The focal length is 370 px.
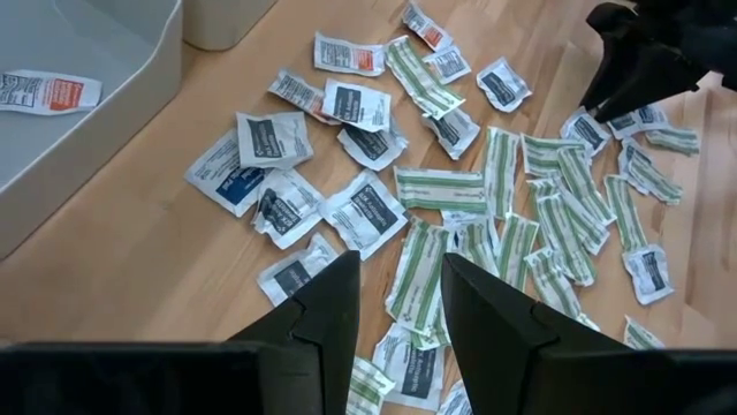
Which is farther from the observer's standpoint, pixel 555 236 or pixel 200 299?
pixel 555 236

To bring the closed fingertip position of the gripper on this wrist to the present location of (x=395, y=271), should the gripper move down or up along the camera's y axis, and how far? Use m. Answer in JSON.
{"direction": "down", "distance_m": 0.026}

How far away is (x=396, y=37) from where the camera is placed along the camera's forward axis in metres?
0.350

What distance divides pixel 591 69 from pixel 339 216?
0.368m

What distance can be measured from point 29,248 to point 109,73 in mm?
123

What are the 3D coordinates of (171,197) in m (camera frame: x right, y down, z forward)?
(-0.131, -0.009, 0.243)

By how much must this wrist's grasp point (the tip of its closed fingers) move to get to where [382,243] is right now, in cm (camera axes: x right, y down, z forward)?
(-0.1, 0.6, 17.2)

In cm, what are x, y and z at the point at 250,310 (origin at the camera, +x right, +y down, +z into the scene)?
(-7.8, 6.4, 23.9)

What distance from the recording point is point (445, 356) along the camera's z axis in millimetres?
272

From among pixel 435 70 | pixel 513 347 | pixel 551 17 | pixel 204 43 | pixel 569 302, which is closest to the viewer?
pixel 513 347

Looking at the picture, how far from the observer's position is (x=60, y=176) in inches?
7.86

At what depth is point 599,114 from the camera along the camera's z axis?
0.376 m

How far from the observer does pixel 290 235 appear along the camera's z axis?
0.839ft

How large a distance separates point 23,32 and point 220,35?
12.0cm

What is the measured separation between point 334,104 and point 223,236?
0.134 meters

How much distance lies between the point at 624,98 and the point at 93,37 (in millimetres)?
453

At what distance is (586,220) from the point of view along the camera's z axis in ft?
1.179

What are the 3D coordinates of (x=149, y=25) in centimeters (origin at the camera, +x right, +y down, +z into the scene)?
(-14.9, -12.4, 24.8)

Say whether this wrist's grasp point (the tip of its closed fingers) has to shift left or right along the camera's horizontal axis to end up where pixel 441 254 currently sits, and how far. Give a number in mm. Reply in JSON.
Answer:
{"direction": "right", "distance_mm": 45}

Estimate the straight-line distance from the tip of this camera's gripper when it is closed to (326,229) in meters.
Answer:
0.166

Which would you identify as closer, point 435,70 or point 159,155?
point 159,155

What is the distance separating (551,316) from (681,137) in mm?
531

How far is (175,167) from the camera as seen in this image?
250mm

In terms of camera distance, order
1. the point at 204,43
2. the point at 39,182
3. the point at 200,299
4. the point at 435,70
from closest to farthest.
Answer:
the point at 39,182 → the point at 200,299 → the point at 204,43 → the point at 435,70

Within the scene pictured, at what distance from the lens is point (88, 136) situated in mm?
198

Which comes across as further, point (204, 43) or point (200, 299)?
point (204, 43)

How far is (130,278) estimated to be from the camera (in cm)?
22.3
